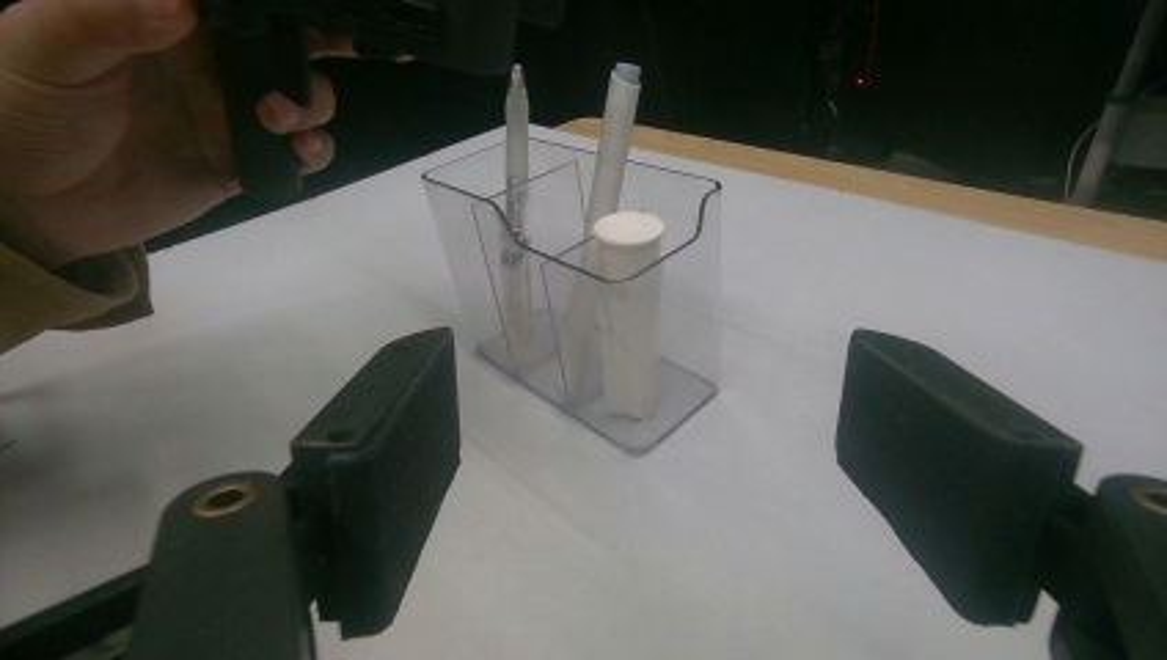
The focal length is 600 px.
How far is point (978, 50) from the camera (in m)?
1.545
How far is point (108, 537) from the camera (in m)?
0.251
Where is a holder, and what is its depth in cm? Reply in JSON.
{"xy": [565, 312], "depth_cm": 23.3}
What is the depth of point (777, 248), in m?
0.383
